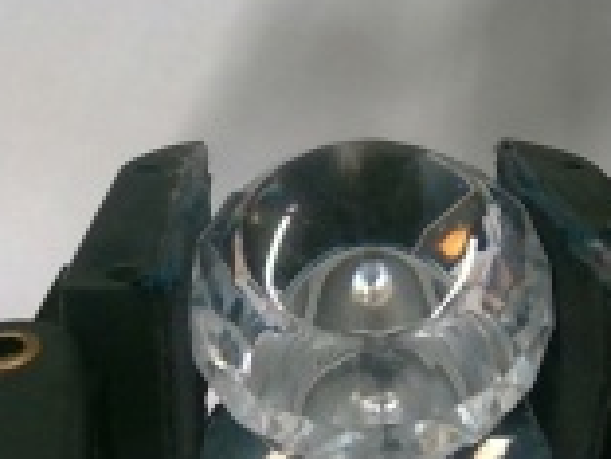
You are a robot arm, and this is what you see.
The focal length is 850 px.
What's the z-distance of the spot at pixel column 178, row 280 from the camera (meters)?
0.086 m, roughly.

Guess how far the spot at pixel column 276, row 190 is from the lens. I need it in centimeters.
Its depth is about 9.4 cm.

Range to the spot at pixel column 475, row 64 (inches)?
10.9 in.

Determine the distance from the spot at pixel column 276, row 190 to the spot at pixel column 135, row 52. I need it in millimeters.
Straight line: 216 mm.

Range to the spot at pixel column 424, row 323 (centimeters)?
That's 8.4 cm.

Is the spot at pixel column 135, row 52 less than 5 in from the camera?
no

